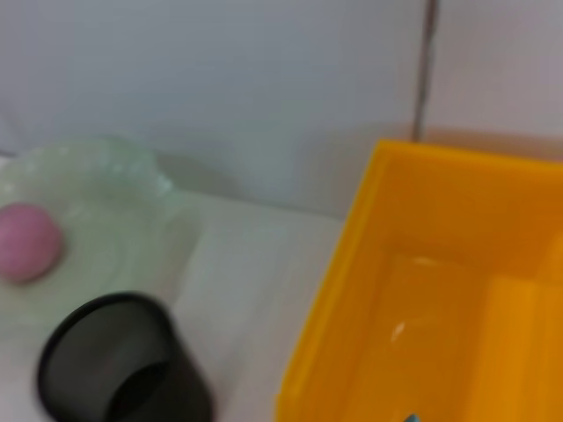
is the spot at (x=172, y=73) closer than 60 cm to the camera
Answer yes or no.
Yes.
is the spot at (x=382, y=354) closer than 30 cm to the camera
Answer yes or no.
No.
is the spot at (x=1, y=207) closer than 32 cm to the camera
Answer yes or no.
No.
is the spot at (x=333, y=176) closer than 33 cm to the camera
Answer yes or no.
No.
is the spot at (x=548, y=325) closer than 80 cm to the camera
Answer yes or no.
Yes.
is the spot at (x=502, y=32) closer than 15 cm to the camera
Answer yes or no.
No.
